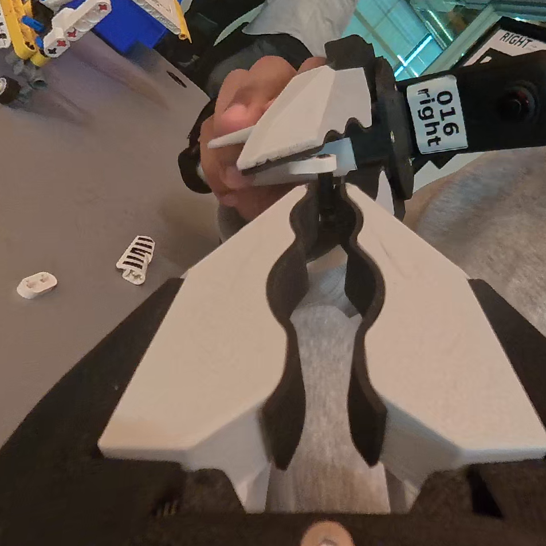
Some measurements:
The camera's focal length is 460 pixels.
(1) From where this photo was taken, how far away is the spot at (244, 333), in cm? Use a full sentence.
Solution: In camera coordinates, the spot at (244, 333) has a depth of 8.5 cm.
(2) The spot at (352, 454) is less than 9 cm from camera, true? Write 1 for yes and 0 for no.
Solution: 0
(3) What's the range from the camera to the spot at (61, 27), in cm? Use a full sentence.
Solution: Relative to the camera, the spot at (61, 27) sits at a depth of 25.0 cm.
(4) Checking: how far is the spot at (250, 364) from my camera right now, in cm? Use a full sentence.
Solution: The range from the camera to the spot at (250, 364) is 8.0 cm.
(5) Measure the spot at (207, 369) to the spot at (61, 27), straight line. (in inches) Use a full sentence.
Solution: Going straight from the spot at (207, 369) to the spot at (61, 27) covers 9.7 in.
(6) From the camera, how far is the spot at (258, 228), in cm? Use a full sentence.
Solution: In this image, the depth of the spot at (258, 228) is roughly 11.2 cm.
